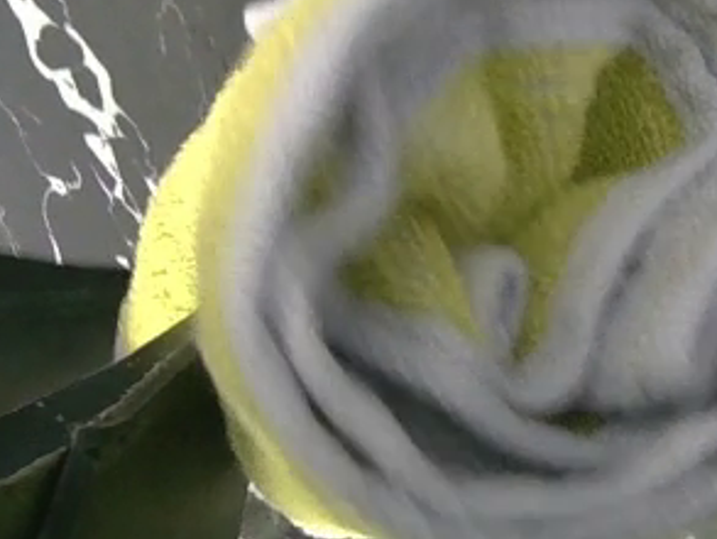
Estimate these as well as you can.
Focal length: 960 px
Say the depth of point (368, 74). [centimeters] 9.4 centimetres
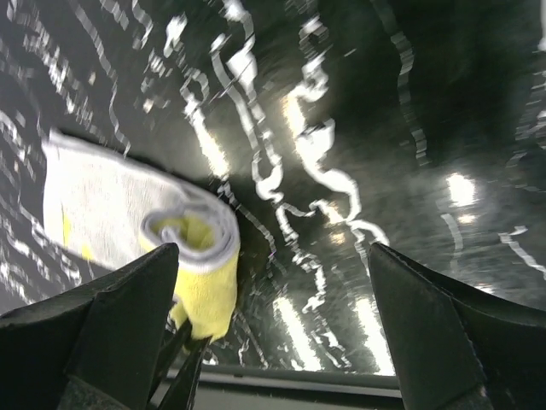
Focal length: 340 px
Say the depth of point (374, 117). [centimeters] 18.1 centimetres
